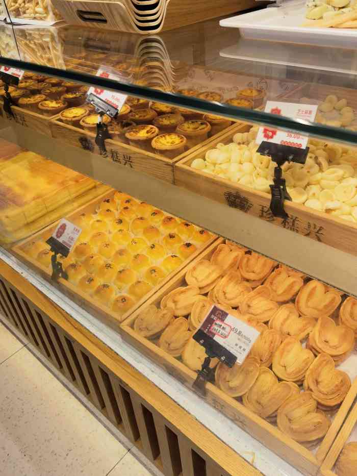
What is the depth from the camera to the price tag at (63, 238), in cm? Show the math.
Edges: (74, 223), (53, 252)
True size across the view ≈ 7.7 cm
Apparent size = √((74 - 53)² + (252 - 223)²) = 36 px
Focal length ≈ 370 px
Distance from the camera = focal length × true size / apparent size = 370 × 7.7 / 36 = 79.1 cm
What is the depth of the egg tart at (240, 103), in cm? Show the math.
Edges: (226, 100), (253, 106)
True size across the view ≈ 6.7 cm
Apparent size = √((253 - 226)² + (106 - 100)²) = 28 px
Distance from the camera = focal length × true size / apparent size = 370 × 6.7 / 28 = 88.5 cm
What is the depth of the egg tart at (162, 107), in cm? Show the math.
Edges: (149, 107), (176, 110)
True size across the view ≈ 6.7 cm
Apparent size = √((176 - 149)² + (110 - 107)²) = 27 px
Distance from the camera = focal length × true size / apparent size = 370 × 6.7 / 27 = 91.8 cm
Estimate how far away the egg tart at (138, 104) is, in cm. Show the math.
Edges: (125, 102), (149, 105)
True size across the view ≈ 6.3 cm
Apparent size = √((149 - 125)² + (105 - 102)²) = 24 px
Distance from the camera = focal length × true size / apparent size = 370 × 6.3 / 24 = 97.1 cm
